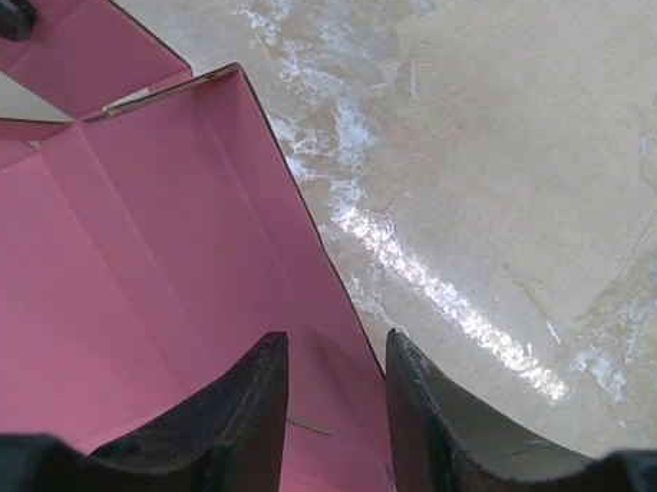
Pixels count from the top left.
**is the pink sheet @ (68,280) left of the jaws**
Yes

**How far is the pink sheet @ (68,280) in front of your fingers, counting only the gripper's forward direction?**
7.1 centimetres

